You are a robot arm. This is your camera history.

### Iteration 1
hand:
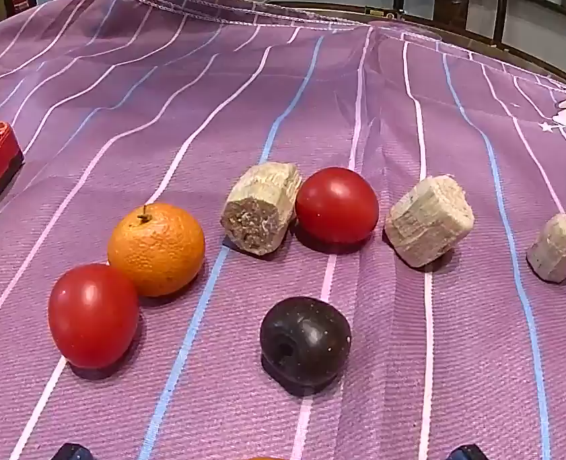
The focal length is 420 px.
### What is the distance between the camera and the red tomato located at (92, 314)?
11.3 cm

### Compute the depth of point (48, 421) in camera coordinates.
10.6 cm

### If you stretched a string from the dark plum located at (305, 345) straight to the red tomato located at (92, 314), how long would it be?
6.4 cm


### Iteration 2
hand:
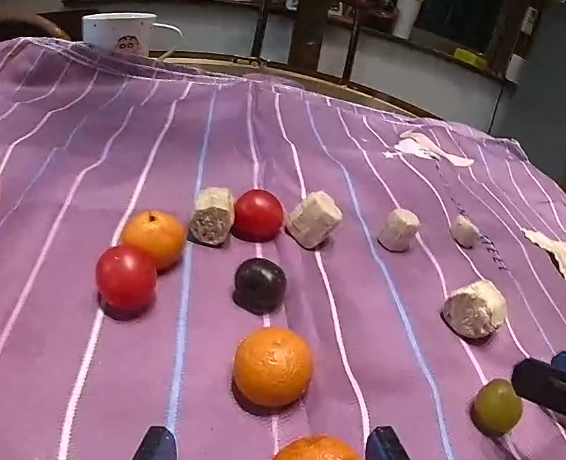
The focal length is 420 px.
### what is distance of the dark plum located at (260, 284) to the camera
20.9 cm

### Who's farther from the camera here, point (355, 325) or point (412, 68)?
point (412, 68)

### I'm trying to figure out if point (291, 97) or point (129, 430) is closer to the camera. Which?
point (129, 430)

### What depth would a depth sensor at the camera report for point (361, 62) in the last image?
161.4 cm


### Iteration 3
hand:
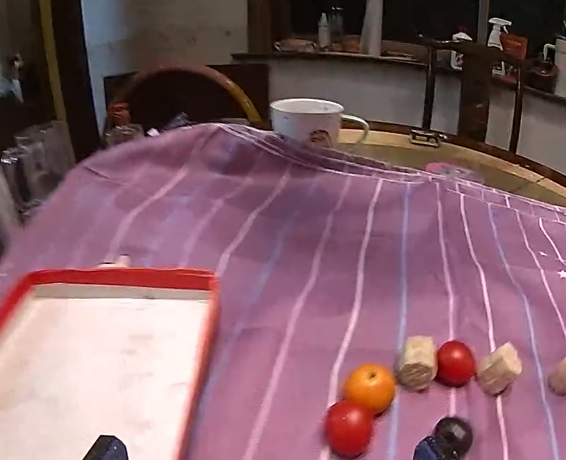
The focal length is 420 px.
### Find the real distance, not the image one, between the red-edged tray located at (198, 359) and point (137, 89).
179.6 cm

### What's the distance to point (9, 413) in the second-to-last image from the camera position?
13.1 cm

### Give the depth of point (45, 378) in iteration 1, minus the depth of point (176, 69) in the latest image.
-158.0 cm

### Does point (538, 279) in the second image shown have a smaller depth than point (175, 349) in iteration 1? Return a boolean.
false

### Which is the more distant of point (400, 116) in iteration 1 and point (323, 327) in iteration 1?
point (400, 116) in iteration 1

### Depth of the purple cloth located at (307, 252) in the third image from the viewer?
42.2 cm

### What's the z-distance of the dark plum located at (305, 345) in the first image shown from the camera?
11.2 cm

